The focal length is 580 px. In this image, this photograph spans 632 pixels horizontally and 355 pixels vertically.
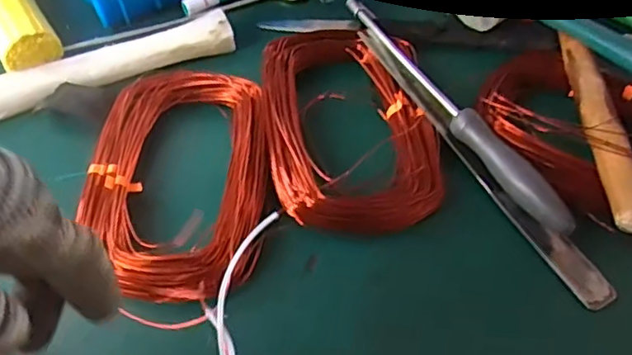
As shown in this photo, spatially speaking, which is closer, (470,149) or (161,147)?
(470,149)

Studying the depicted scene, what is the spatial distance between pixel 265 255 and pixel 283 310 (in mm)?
38

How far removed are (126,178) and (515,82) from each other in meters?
0.29

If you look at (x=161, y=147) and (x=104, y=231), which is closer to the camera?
(x=104, y=231)

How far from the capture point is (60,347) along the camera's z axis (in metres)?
0.35

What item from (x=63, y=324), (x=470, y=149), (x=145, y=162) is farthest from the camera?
(x=145, y=162)

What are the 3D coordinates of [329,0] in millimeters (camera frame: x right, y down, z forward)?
(12, -154, 508)

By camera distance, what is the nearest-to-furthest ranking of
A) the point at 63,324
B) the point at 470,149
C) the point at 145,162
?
the point at 63,324, the point at 470,149, the point at 145,162

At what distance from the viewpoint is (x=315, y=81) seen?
44.8cm

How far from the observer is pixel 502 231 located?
376mm

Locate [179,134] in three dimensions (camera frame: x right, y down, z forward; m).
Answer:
(-0.105, -0.033, 0.446)

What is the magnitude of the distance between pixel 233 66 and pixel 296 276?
0.623 feet

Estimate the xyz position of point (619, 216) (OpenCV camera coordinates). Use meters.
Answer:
(0.174, 0.022, 0.334)

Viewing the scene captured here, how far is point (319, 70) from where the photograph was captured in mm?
449

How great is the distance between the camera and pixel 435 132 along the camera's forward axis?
0.41 metres

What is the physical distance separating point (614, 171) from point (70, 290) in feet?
1.01

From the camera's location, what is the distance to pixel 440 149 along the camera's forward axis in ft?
1.32

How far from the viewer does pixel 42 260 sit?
7.56 inches

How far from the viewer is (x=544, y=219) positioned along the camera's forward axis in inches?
14.02

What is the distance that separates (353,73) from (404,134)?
0.08 meters

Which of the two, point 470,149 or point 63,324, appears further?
point 470,149

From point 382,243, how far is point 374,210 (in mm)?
23

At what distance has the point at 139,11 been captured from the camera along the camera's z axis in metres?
0.49
